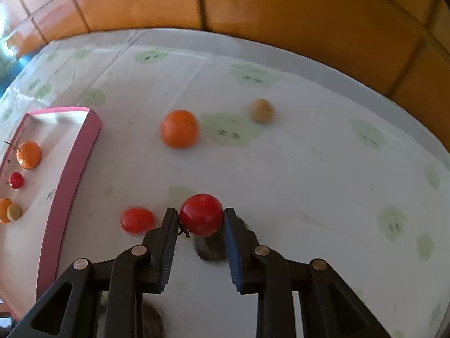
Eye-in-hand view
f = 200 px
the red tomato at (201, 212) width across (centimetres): 2.4
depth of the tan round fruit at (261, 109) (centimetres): 19.0
